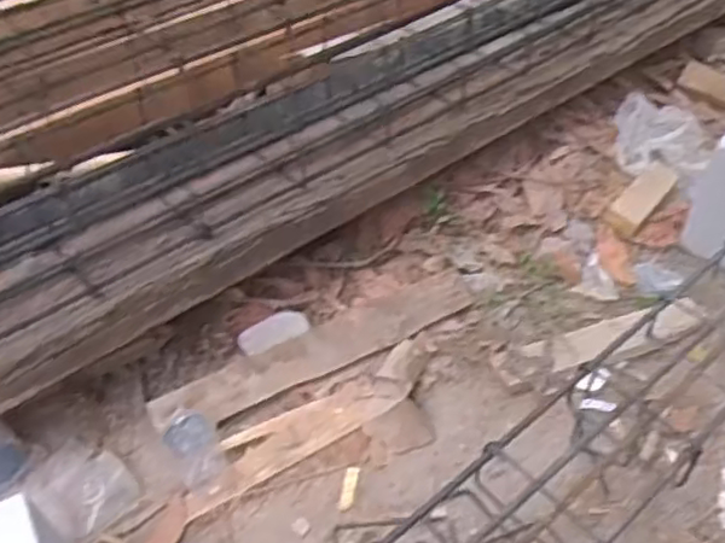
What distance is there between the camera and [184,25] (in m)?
0.94

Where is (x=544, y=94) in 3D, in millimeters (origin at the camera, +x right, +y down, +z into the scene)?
(288, -280, 1185)

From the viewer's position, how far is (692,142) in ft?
4.29

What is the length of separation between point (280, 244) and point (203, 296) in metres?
0.12

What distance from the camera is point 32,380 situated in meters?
0.84

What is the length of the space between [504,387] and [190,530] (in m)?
0.44

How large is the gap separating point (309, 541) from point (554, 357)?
0.40 metres

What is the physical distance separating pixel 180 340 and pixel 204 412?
13.7 cm

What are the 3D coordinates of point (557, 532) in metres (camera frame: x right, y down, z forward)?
(0.216, 0.289, 0.827)

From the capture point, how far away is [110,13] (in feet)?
2.88

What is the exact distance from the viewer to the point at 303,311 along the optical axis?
3.432 ft

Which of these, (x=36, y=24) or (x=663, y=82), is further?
(x=663, y=82)

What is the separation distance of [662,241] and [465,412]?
0.46m

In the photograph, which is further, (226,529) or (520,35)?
(520,35)

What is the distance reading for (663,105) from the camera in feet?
4.48

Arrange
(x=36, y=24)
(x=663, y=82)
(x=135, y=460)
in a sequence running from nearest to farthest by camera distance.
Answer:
(x=36, y=24) → (x=135, y=460) → (x=663, y=82)

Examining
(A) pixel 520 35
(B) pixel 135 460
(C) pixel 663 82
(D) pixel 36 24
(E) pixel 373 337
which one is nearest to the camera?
(D) pixel 36 24

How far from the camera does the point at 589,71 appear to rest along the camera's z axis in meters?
1.26

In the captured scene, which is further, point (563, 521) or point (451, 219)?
point (451, 219)

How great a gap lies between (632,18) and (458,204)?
1.547 feet

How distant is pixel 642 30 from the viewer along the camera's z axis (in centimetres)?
132.0

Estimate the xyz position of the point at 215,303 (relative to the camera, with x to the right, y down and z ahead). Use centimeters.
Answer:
(-21.2, 4.6, 107.9)

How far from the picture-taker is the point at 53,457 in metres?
0.93
